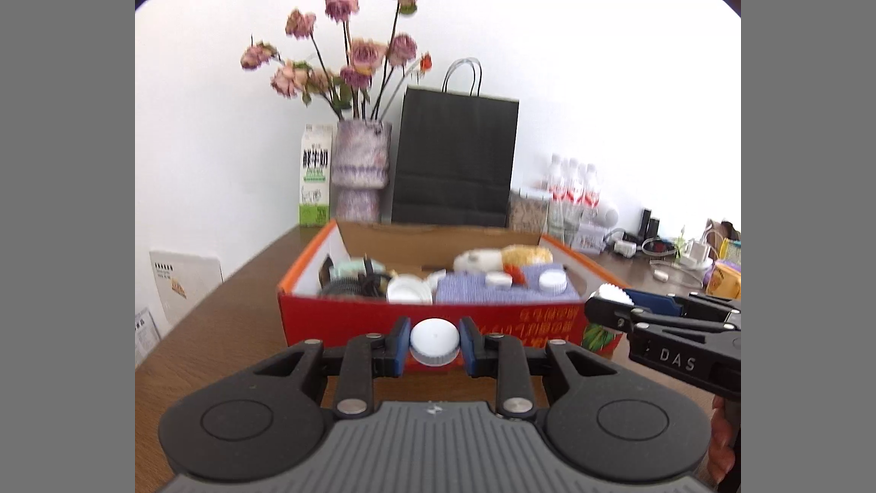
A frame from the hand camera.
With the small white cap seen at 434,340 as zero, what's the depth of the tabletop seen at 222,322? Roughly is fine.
My estimate is 11 cm.
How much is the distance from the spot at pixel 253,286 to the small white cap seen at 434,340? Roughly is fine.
My estimate is 31 cm.
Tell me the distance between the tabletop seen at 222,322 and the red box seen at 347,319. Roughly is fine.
Just about 18 cm.
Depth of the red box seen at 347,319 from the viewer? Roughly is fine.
Looks like 19 cm.
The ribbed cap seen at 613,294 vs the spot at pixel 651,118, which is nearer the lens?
The ribbed cap seen at 613,294 is the nearer one.
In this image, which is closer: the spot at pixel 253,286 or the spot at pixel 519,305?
The spot at pixel 519,305 is nearer.
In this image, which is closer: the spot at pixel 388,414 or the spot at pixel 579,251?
That's the spot at pixel 388,414.
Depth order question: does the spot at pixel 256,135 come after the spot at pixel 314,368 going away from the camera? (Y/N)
Y.
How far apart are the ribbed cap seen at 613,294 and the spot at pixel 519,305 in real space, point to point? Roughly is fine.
It's about 7 cm.
